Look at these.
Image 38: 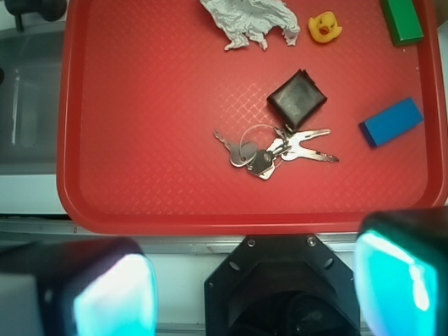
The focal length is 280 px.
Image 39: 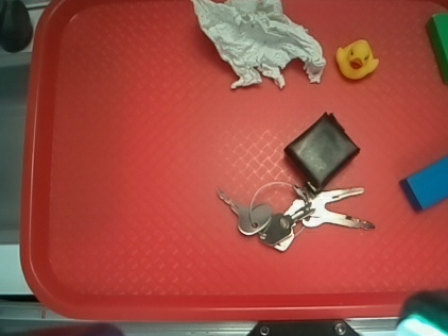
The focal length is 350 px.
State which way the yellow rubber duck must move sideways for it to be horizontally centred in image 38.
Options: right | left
left
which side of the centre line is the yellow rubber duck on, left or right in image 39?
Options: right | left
right
